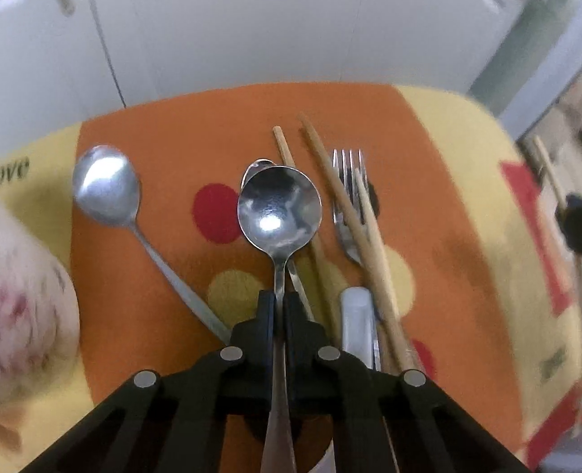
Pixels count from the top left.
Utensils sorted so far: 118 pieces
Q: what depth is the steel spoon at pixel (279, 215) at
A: 5.0 inches
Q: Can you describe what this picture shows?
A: A dark gripper reaches over metal spoons, a fork and some thin wooden sticks on a colourful patterned covering, with a pale, shiny object at the left edge.
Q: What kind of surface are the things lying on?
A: They are on a surface with a patterned covering in orange, pale yellow and red.
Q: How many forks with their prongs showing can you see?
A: There is one fork with its prongs showing.
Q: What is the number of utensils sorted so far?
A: 118 pieces
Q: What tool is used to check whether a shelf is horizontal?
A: A spirit level
